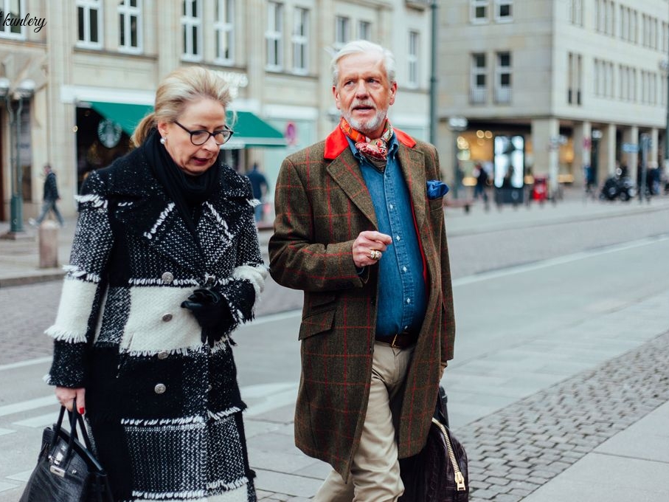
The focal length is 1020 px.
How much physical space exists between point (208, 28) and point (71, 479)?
97.5 ft

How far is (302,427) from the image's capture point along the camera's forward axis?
355 cm

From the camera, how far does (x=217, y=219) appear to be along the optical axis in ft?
10.6

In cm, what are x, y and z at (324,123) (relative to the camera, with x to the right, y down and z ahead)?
(-35, -459, 3669)

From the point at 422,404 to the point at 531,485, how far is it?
1.80m

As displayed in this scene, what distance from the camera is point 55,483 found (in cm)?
303

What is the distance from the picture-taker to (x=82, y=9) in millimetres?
27907

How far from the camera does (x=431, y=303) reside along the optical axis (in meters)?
3.41

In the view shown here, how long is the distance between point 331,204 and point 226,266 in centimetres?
42

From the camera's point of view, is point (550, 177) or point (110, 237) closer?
point (110, 237)

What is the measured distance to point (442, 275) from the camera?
11.9ft

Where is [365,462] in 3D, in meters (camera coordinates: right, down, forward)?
(0.10, 0.71, 3.40)

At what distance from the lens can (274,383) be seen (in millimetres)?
7646

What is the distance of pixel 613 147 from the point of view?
200 feet

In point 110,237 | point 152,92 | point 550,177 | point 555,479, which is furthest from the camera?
point 550,177

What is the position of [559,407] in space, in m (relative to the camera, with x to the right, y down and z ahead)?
(1.48, 1.03, 6.70)

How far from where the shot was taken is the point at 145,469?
10.2ft

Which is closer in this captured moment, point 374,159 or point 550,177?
point 374,159

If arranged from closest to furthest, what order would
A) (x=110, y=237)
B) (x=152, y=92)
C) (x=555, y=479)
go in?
(x=110, y=237) → (x=555, y=479) → (x=152, y=92)

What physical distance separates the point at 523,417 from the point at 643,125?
62930 mm

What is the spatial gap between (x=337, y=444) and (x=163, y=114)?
1.22 metres

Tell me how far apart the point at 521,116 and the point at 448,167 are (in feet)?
15.8

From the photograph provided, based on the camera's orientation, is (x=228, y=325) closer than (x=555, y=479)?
Yes
